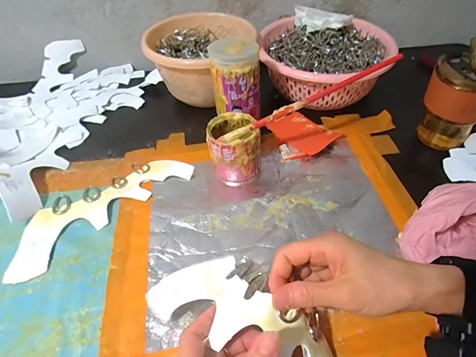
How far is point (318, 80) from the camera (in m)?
0.498
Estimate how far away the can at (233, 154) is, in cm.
42.9
